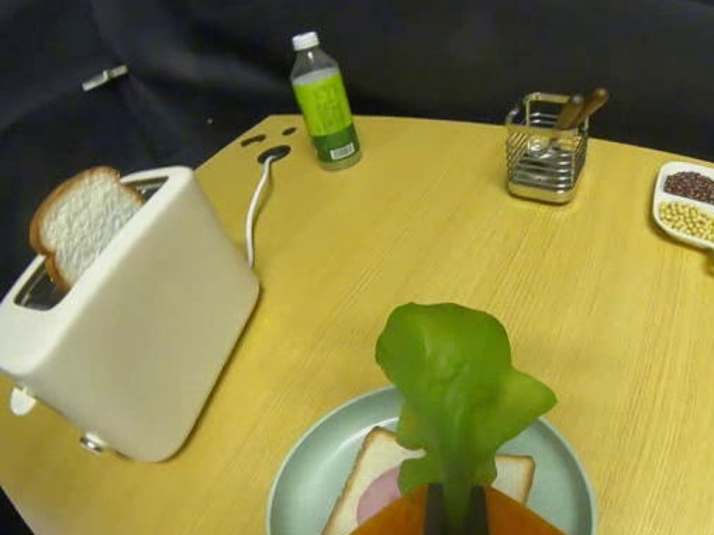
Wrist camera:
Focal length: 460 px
The estimated depth of the whole wooden table at x=676, y=392 from the camera is 26.1 cm.
Looking at the surface at x=383, y=135 and the toaster at x=134, y=328, the one further back is the surface at x=383, y=135.
In this image, the depth of the surface at x=326, y=182 is roughly 60.9 cm.
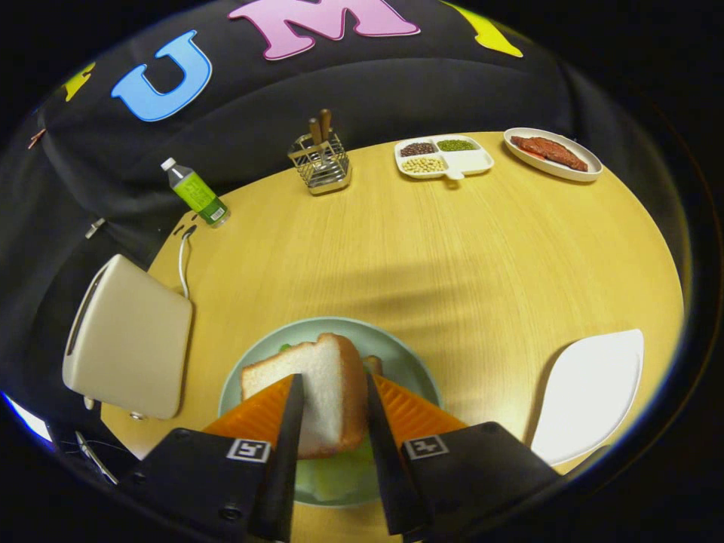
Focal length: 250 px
The estimated depth of the green bottle at x=197, y=194 from the camera is 40.7 cm.
Looking at the divided dish at x=443, y=157 and the cream toaster at x=130, y=351, the one further back is the divided dish.
In this image, the depth of the wooden table at x=447, y=249 is roughly 26.0 cm.
